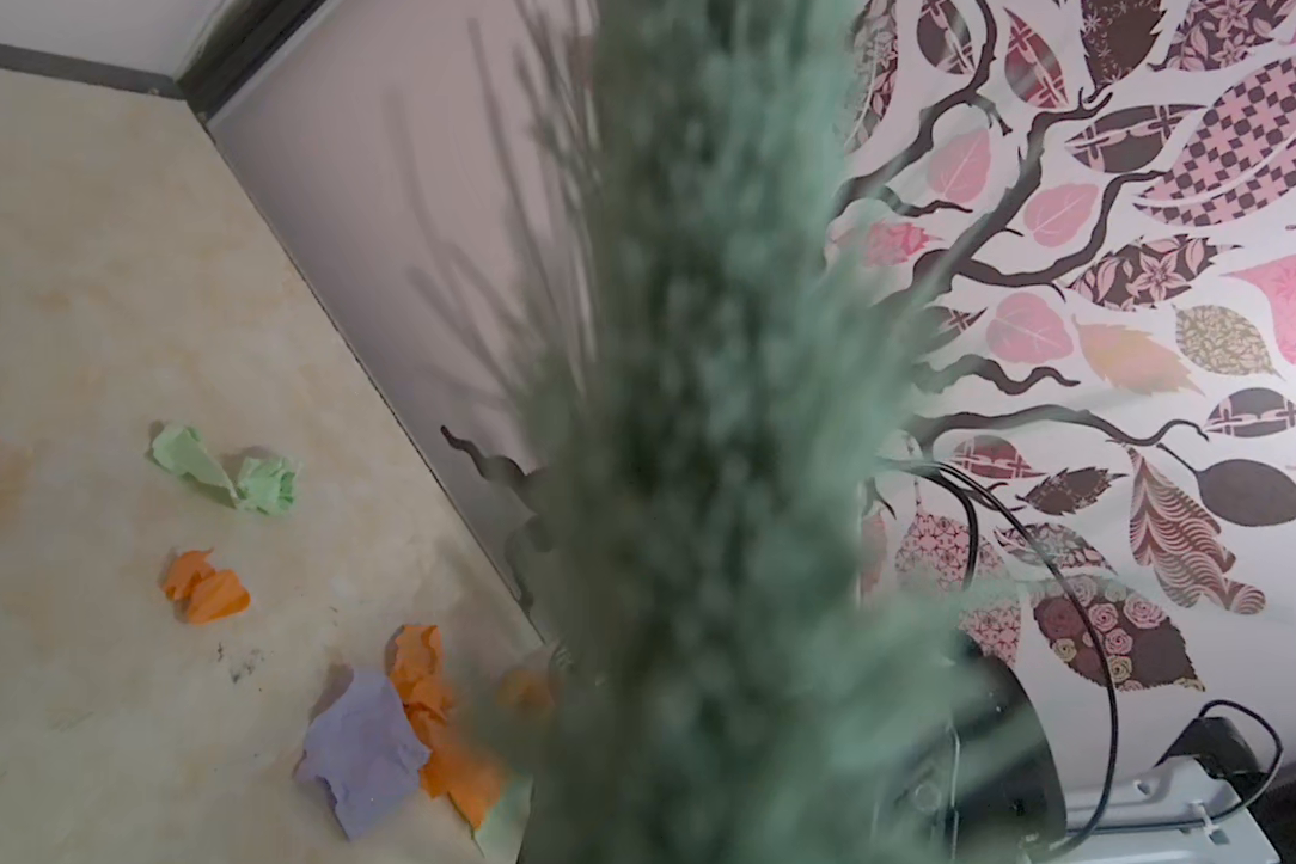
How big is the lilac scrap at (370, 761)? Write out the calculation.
Real size ≈ 6.8 cm
Edges: (327, 710), (403, 799)
Size in the image = √((403 − 327)² + (799 − 710)²) = 117 px
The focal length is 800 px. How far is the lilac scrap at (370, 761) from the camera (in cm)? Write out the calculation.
Depth = focal length × real size / size in the image = 800 × 6.8 / 117 = 46.5 cm
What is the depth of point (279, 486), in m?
0.543
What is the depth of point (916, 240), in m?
0.664
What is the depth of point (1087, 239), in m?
0.635
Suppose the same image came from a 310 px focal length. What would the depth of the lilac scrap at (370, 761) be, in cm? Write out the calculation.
Depth = focal length × real size / size in the image = 310 × 6.8 / 117 = 18.0 cm
